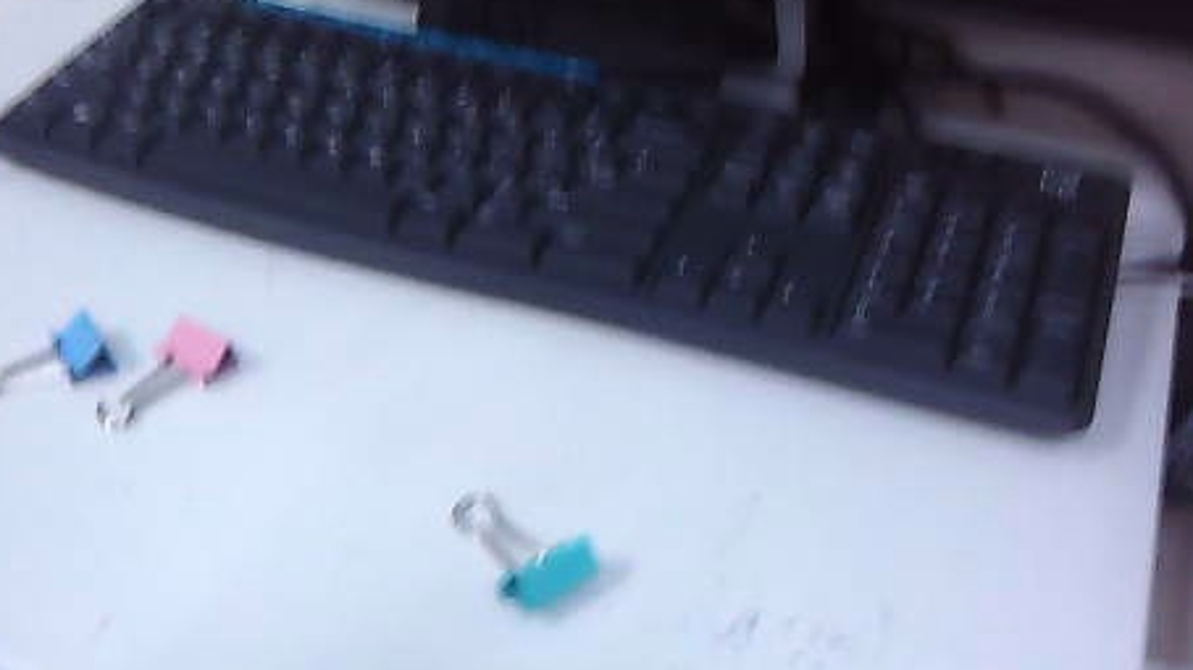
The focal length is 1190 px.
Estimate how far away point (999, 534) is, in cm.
35.5
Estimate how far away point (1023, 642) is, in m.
0.325
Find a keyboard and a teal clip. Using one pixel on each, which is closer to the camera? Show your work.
Keyboard: at (836, 250), depth: about 42.6 cm
Teal clip: at (540, 574), depth: about 32.6 cm
Compare the depths: 32.6 < 42.6
Closer: teal clip
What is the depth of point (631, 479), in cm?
37.2
